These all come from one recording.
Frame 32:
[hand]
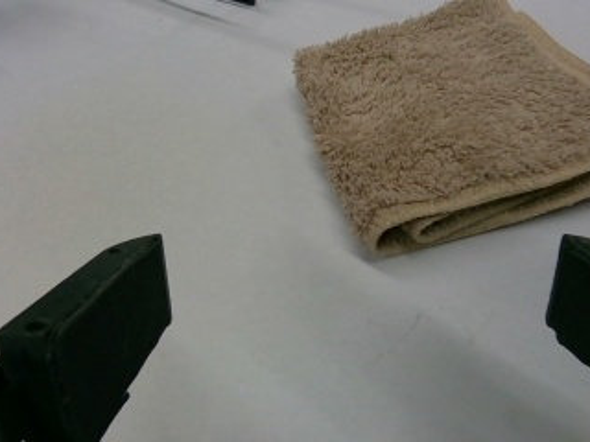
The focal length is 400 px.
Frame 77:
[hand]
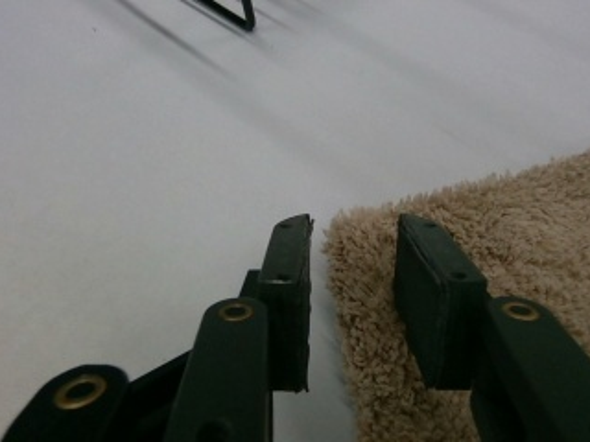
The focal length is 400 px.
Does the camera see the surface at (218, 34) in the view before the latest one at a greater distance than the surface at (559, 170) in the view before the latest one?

yes

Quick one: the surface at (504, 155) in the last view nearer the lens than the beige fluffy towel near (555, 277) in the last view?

no

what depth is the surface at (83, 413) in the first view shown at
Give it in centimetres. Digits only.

6.6

